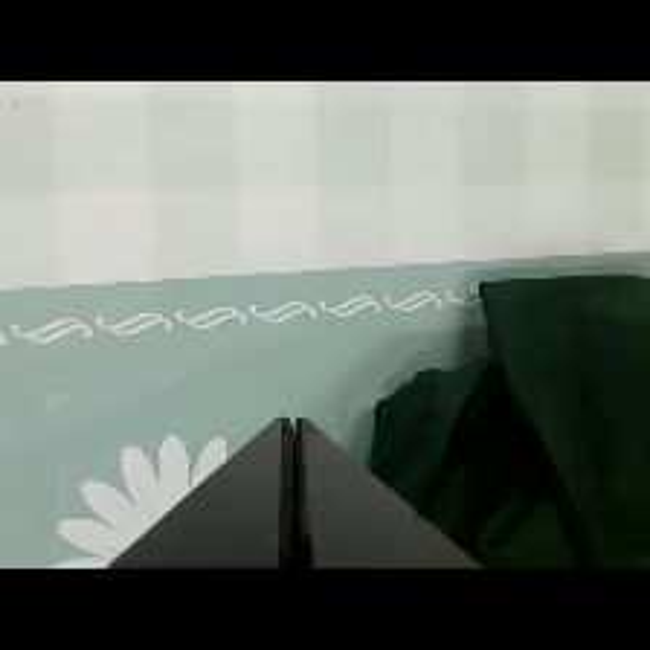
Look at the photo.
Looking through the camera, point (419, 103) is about 34.6 centimeters away.
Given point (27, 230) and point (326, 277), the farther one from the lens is point (326, 277).
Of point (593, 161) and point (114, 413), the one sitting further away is point (593, 161).
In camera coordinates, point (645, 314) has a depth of 36.3 centimeters.
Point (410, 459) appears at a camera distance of 33.0 centimeters.
